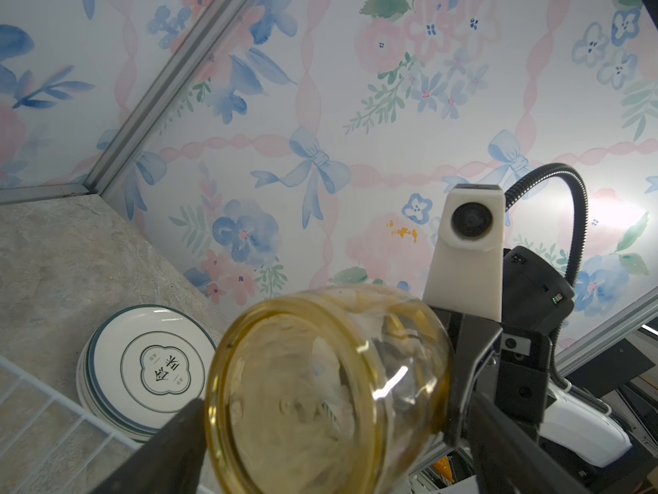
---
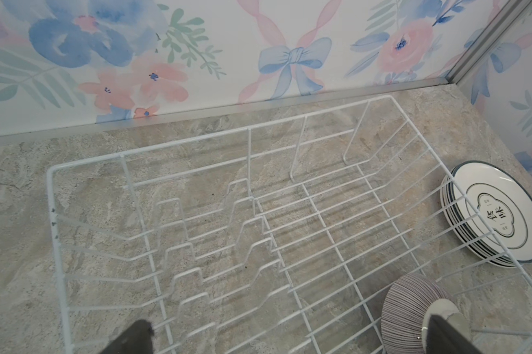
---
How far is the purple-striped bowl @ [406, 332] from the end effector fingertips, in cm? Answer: 28.5 centimeters
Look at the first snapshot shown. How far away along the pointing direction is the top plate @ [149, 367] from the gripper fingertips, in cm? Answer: 21.3 centimeters
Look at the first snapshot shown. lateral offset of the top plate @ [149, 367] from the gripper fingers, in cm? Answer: left: 24.6 centimeters
